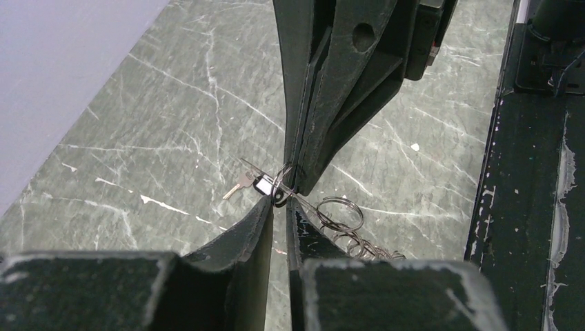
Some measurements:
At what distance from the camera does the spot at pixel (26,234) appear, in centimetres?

Seen from the camera, the spot at pixel (26,234) lies at a depth of 48.5 cm.

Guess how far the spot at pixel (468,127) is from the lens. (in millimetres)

Relative to the camera, the spot at pixel (468,127) sits at a depth of 351 mm.

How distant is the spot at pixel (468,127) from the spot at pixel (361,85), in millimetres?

Going straight from the spot at pixel (361,85) to the spot at pixel (468,127) covers 280 mm.

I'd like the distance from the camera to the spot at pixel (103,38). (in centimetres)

The spot at pixel (103,38) is at a depth of 61.1 cm.

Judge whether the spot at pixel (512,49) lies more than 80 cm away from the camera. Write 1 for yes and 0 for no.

0

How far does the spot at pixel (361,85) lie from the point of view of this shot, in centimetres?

Relative to the camera, the spot at pixel (361,85) sits at a depth of 13.5 cm.

